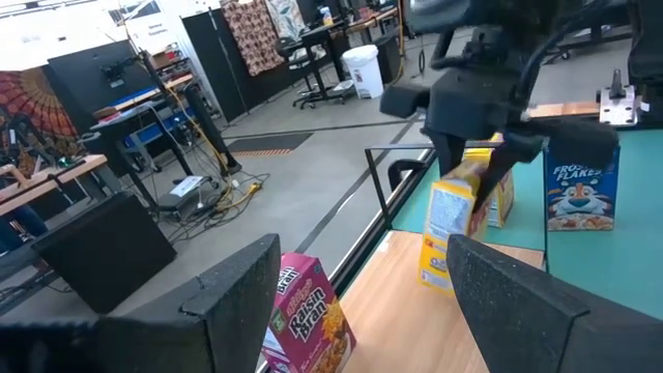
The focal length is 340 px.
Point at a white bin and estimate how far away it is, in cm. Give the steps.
Location: (359, 57)
Endpoints: (359, 47), (366, 96)
Apparent size = √((366 - 359)² + (96 - 47)²) = 49 px
Physical size ≈ 60.6 cm
Distance = focal length × physical size / apparent size = 340 × 60.6 / 49 = 420.5 cm
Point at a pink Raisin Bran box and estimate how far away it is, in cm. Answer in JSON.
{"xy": [309, 342], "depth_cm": 28.4}
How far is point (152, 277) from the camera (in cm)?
233.8
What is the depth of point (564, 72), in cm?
299.8
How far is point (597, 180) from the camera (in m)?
0.392
